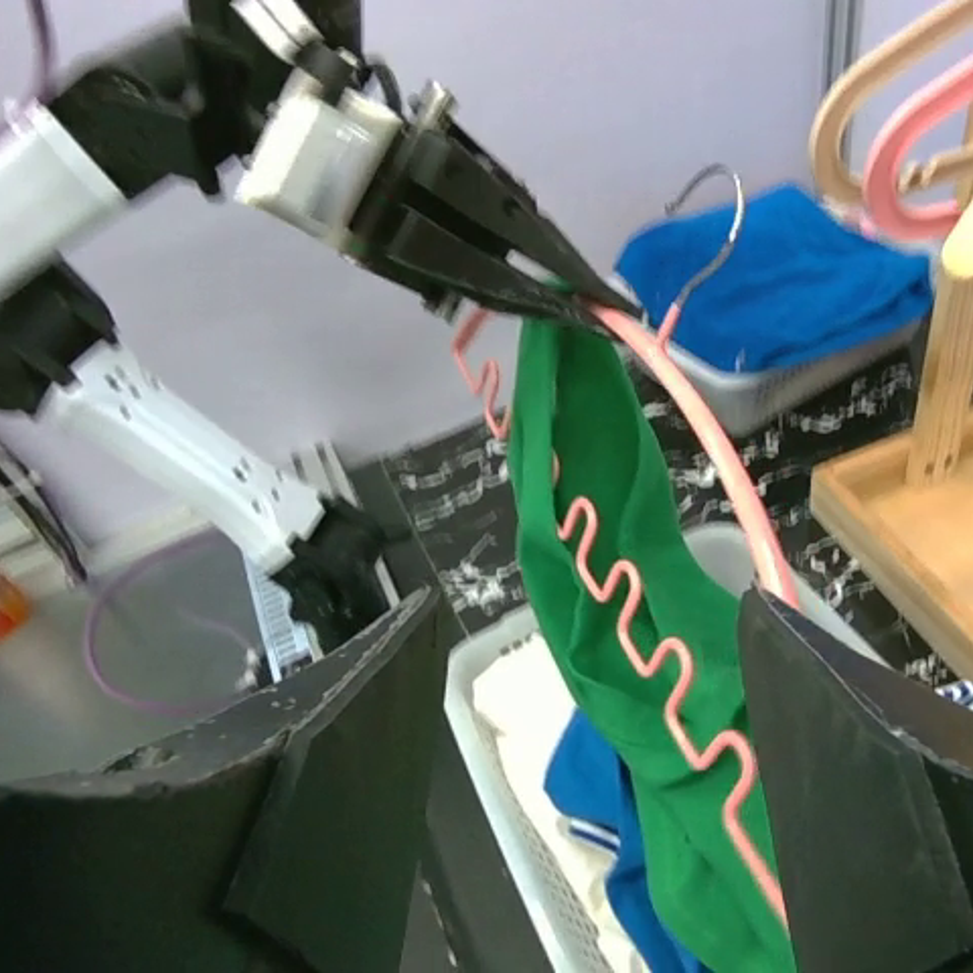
<question>How should the gripper move laterally to back off from the basket located at (568, 933): to the right or to the left?</question>
<answer>right</answer>
<question>Straight-line check: does the green cloth located at (576, 410) lie within 600 millimetres of the fingertips? Write 1 for yes and 0 for no.</question>
<answer>1</answer>
<question>I need the image direction: is the basket located at (568, 933) up or down from the green cloth located at (576, 410) in this shot?</question>
<answer>down</answer>
